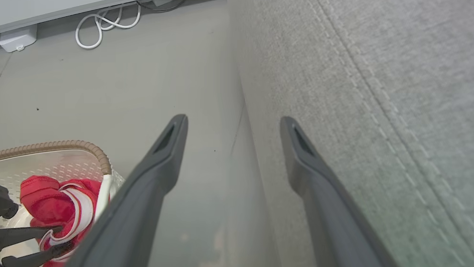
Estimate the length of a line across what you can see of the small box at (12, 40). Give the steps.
Real size ≈ 10.0 cm
Edge pixels: (0, 44), (35, 35)
Apparent size = √((35 − 0)² + (44 − 35)²) = 36 px
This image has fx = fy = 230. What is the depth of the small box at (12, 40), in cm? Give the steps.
Distance = focal length × real size ÷ apparent size = 230 × 10.0 ÷ 36 = 63.9 cm
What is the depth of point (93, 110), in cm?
52.7
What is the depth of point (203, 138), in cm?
46.6
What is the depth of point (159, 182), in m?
0.076
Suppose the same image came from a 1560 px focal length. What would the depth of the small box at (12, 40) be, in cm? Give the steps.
Distance = focal length × real size ÷ apparent size = 1560 × 10.0 ÷ 36 = 433.3 cm
